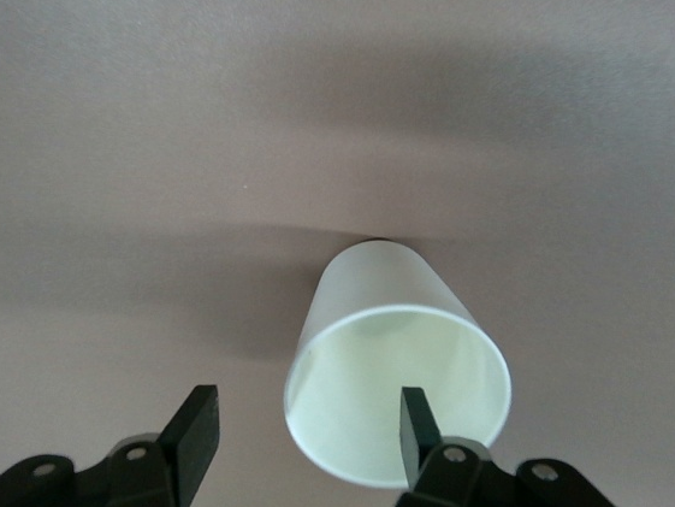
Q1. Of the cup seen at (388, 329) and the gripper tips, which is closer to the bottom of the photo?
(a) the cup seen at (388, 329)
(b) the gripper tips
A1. (b) the gripper tips

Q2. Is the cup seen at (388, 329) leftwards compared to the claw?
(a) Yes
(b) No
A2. (b) No

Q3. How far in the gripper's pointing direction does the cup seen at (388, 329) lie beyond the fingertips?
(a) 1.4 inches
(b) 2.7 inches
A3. (b) 2.7 inches

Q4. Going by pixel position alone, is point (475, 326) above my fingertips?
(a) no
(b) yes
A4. (b) yes

